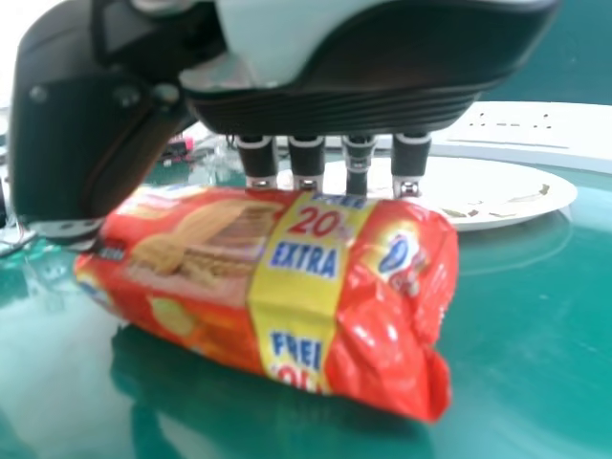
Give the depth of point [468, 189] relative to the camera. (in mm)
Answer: 333 millimeters.
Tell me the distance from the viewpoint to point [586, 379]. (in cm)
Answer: 9 centimeters.
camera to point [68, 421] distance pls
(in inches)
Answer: 3 inches.
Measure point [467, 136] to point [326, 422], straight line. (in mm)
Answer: 567 millimeters.
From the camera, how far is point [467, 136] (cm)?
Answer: 56 centimeters.
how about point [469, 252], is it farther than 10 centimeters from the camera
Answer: Yes.
